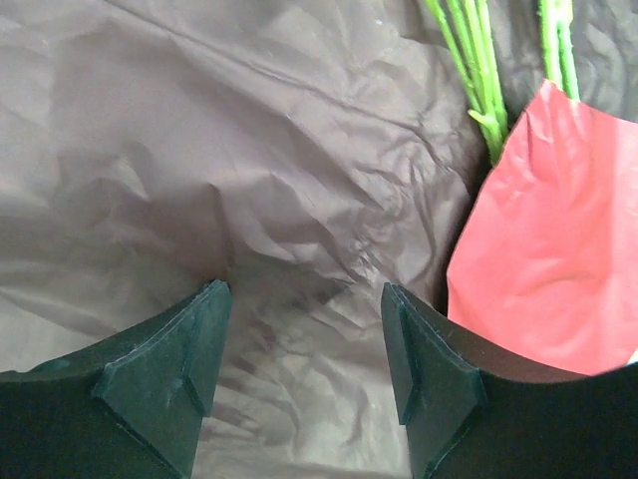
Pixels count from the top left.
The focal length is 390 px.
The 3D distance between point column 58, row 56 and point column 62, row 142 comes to 0.9 in.
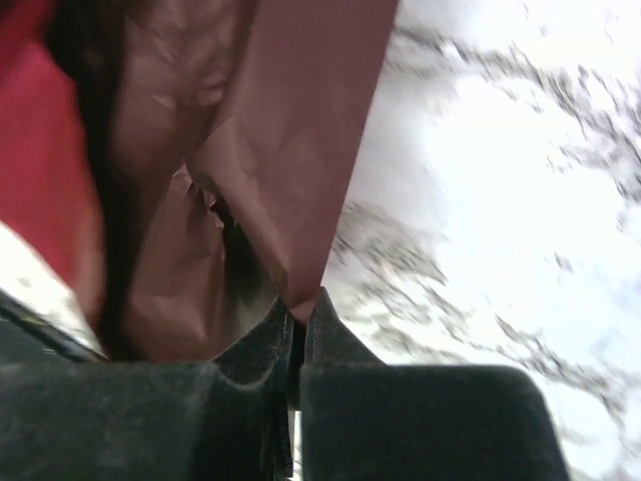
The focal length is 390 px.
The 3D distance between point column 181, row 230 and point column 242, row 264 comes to 1.7 in.
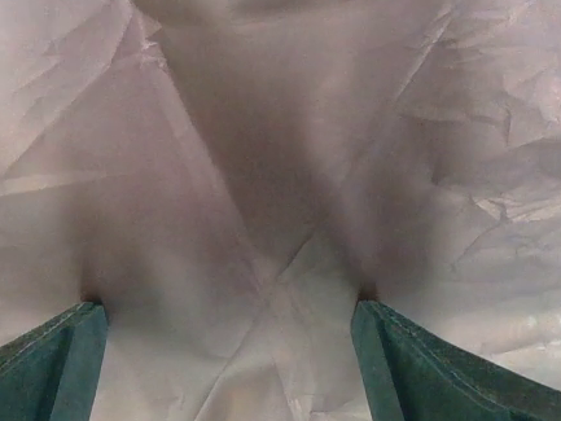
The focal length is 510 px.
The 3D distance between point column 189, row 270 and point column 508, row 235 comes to 3.4 in.
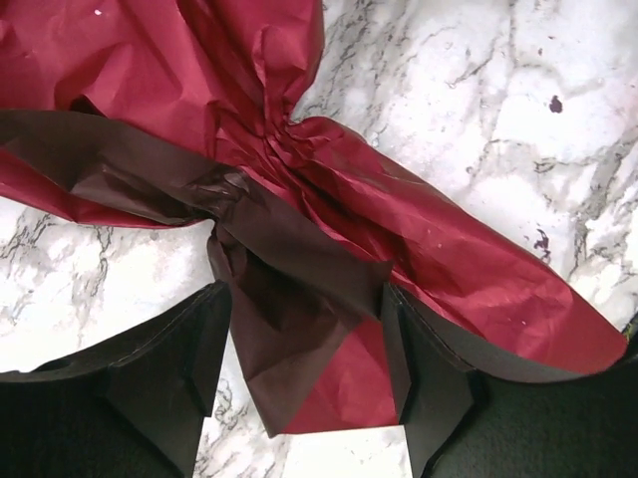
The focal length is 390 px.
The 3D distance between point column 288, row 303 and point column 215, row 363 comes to 2.2 in.
